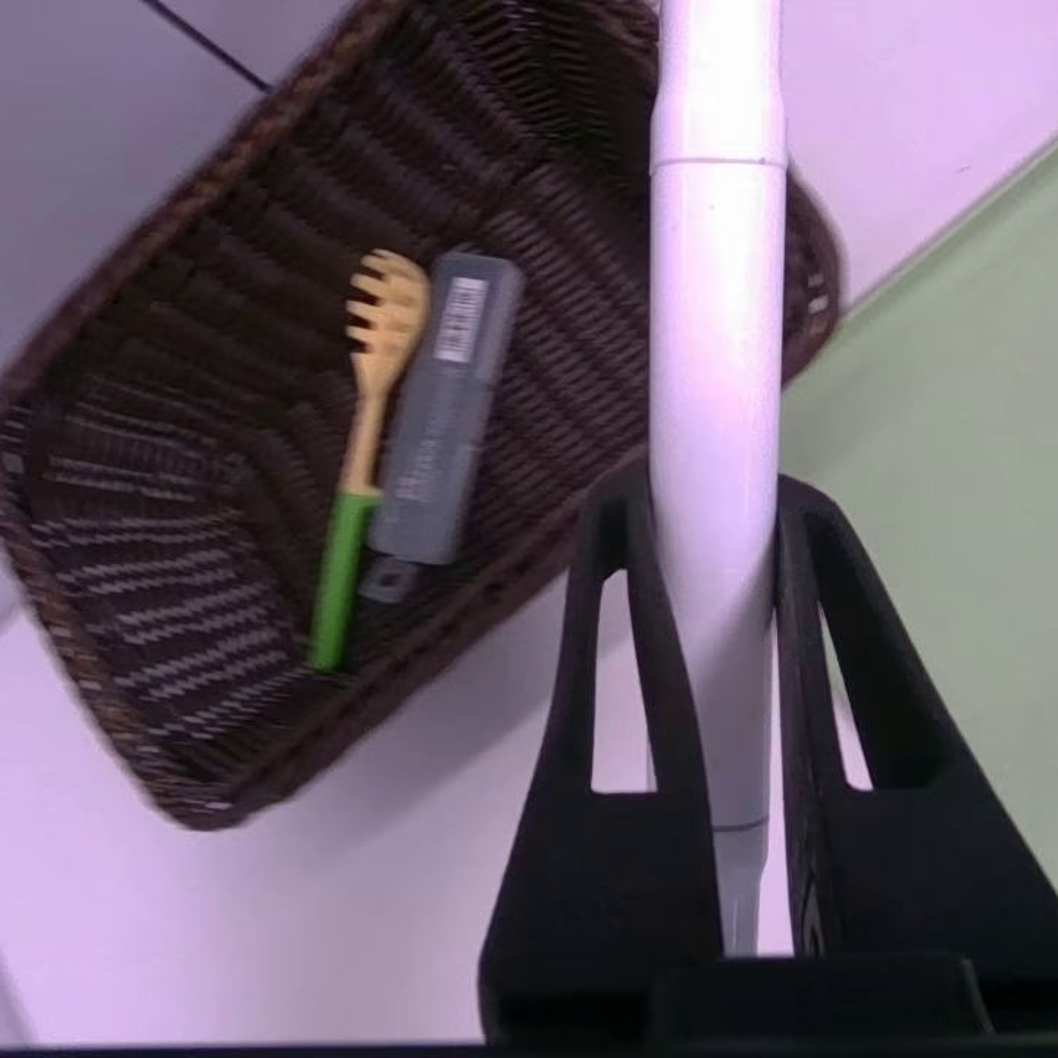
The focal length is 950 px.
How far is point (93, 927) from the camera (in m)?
0.461
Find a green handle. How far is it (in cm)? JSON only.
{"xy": [353, 504], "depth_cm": 39.0}
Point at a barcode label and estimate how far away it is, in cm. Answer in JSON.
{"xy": [463, 306], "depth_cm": 38.5}
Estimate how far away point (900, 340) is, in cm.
35.5
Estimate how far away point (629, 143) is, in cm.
35.5
